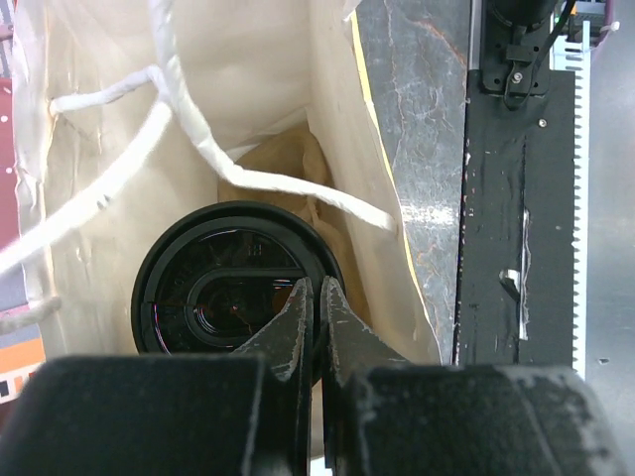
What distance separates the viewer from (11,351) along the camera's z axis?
14.98 inches

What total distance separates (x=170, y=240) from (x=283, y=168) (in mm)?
246

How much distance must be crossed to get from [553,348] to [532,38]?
322 millimetres

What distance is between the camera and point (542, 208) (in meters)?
0.396

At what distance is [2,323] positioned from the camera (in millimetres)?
383

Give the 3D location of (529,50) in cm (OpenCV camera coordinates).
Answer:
(21.5, -19.8, 40.2)

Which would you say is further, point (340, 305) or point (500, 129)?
point (500, 129)

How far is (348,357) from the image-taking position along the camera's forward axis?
3.05 inches

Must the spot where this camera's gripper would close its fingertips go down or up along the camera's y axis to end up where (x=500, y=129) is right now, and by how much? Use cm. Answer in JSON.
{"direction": "up", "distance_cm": 13.4}

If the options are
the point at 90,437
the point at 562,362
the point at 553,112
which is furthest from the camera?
the point at 553,112

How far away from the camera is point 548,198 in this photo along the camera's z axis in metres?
0.397

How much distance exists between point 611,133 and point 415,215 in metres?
0.228

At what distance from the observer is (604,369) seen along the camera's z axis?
0.379m

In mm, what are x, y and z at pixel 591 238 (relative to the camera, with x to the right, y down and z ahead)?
(275, -1, 393)

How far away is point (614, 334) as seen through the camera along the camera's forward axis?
38.3 centimetres

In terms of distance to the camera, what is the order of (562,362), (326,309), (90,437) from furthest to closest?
(562,362), (326,309), (90,437)

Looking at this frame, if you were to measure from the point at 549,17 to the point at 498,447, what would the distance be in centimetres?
50.4

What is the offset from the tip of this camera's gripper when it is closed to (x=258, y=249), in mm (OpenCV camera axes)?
(-23, -15, 2)

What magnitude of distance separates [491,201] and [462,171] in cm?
4.3

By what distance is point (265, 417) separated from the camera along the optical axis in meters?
0.040

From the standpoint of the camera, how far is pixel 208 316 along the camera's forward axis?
148 millimetres

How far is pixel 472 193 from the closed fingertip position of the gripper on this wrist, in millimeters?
302

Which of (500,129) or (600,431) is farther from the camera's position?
(500,129)

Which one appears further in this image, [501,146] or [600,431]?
[501,146]

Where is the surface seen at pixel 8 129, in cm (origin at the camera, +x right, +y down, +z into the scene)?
(-32.4, -11.3, 39.7)

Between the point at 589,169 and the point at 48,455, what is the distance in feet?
1.594

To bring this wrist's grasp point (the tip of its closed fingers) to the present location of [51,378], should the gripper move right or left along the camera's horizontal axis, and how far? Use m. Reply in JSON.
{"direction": "left", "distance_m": 0.022}
